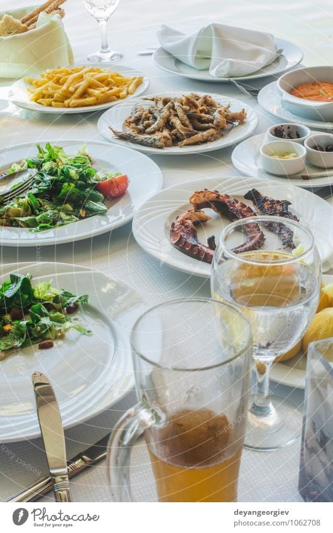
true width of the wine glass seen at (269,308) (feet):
0.3
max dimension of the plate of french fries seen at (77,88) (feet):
0.7
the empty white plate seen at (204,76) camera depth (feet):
4.7
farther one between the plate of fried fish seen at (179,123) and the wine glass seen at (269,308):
plate of fried fish
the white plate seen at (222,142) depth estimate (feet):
3.9
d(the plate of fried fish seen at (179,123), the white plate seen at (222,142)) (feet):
0.2
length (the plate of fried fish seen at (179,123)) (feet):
0.7
